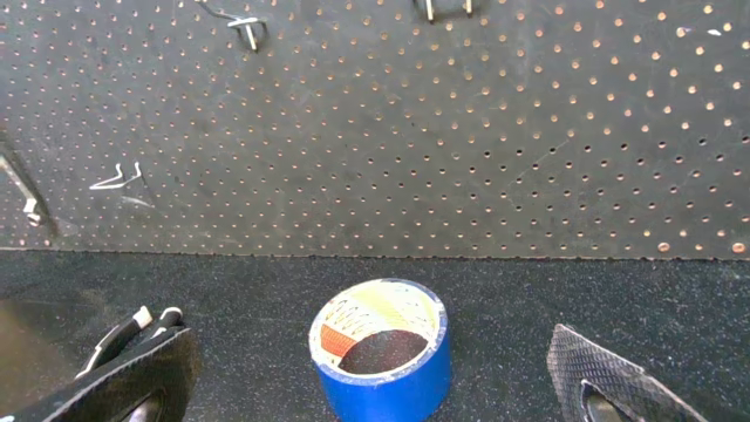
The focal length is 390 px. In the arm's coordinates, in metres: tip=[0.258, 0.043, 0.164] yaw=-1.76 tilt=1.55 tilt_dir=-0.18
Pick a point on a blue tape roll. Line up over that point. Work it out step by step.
Blue tape roll: pixel (400, 394)
Going straight down, the gripper lands: below the picture
Gap right in the picture ~ -0.005 m
Gap up in the picture ~ 0.070 m
Picture right, in the arm's axes = (cos(yaw), sin(yaw)) = (cos(-1.76), sin(-1.76)) = (-0.188, -0.982)
Picture up, in the arm's axes = (-sin(yaw), cos(yaw)) = (0.982, -0.188)
Move = gap right * picture right + gap up * picture up = -0.005 * (-0.188, -0.982) + 0.070 * (0.982, -0.188) = (0.070, -0.008) m
Goal = tip + move = (0.258, 0.043) + (0.070, -0.008) = (0.328, 0.035) m
Distance to move = sqrt(0.070**2 + (-0.008)**2) = 0.070 m
Already lined up (within 0.02 m)? 0.070 >= 0.02, so no
